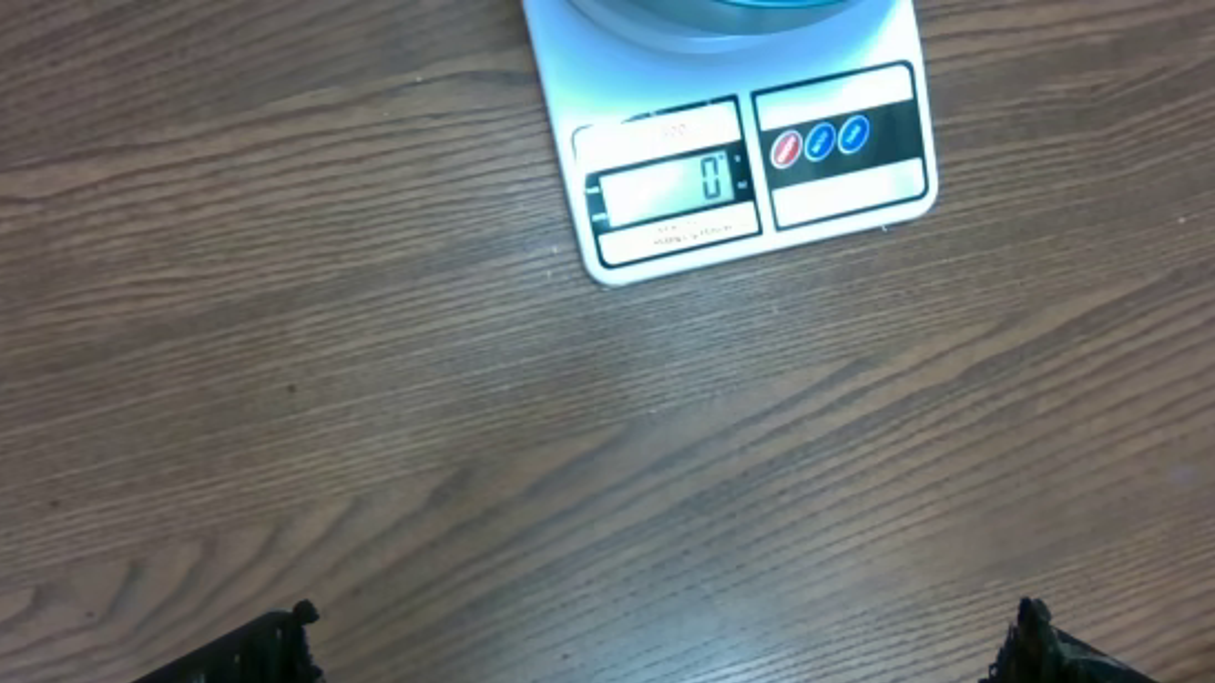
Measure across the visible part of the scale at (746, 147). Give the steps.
True size ≈ 15.1 cm
Edges: (557, 146), (921, 64)
Apparent size = √((921 − 557)² + (146 − 64)²) = 373 px
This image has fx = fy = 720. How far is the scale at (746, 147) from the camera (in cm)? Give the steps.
Depth = focal length × true size ÷ apparent size = 720 × 15.1 ÷ 373 = 29.1 cm
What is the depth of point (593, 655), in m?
0.323
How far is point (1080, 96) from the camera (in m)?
0.321
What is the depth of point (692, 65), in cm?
28.2
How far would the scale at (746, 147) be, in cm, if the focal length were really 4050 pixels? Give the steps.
Depth = focal length × true size ÷ apparent size = 4050 × 15.1 ÷ 373 = 164.0 cm
